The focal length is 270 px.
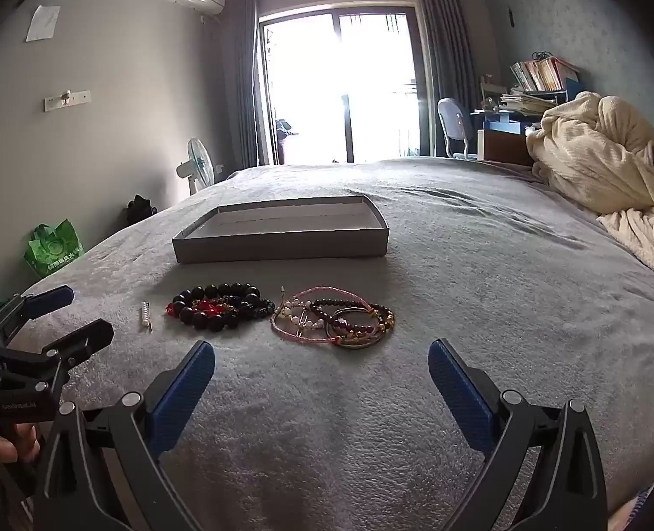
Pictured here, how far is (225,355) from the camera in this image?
168 millimetres

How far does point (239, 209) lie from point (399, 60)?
2.753 m

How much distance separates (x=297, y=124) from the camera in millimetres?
2855

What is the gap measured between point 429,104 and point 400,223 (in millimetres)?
2454

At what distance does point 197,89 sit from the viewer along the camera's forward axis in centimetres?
183.9

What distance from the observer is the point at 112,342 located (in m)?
0.176

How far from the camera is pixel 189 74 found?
1.677 m

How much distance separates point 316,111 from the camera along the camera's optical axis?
270.4 cm

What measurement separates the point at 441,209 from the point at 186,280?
1.561 ft

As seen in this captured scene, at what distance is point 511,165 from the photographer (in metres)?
0.953

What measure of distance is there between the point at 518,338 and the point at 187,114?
99.46 inches

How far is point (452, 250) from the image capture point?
0.335 meters

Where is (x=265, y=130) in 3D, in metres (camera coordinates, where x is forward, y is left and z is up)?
(2.511, 0.642, 1.435)

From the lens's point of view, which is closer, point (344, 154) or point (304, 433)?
point (304, 433)

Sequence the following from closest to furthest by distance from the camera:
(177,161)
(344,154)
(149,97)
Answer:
(149,97) < (177,161) < (344,154)

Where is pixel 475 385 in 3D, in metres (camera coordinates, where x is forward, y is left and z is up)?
(0.073, -0.051, -0.040)

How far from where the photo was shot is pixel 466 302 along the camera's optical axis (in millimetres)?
231

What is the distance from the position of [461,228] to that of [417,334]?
0.279 meters

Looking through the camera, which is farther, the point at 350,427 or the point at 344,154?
the point at 344,154

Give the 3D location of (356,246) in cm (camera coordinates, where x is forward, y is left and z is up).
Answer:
(33.0, -3.7, 2.3)

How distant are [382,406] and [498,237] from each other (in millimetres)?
364

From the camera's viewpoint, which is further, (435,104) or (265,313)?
(435,104)

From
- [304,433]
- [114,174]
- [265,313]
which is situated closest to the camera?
[304,433]
